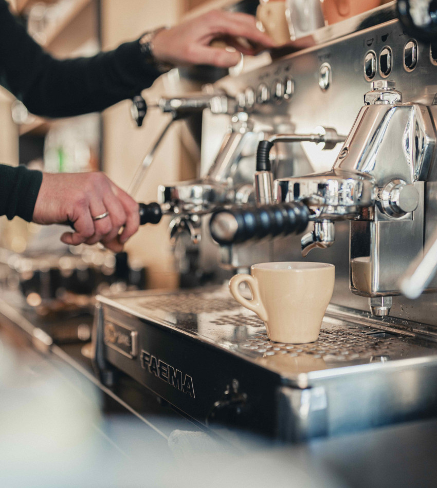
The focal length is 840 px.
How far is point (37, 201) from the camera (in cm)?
86.6
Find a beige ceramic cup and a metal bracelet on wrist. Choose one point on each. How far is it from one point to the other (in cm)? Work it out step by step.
Beige ceramic cup: pixel (288, 297), depth ~ 70.5 cm
Metal bracelet on wrist: pixel (149, 51), depth ~ 107.3 cm
Gap across the image ~ 32.7 cm
Depth gap = 107.3 - 70.5 = 36.8 cm
Total distance = sqrt(gap across the image**2 + depth gap**2) = sqrt(32.7**2 + 36.8**2) = 49.2 cm
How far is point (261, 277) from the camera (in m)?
0.719
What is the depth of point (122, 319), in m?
0.904
